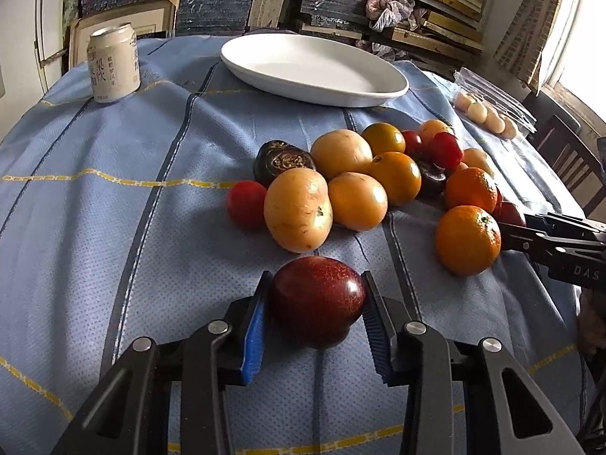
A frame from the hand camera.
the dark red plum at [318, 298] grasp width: 0.037 m.
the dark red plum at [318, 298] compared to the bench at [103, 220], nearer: The dark red plum.
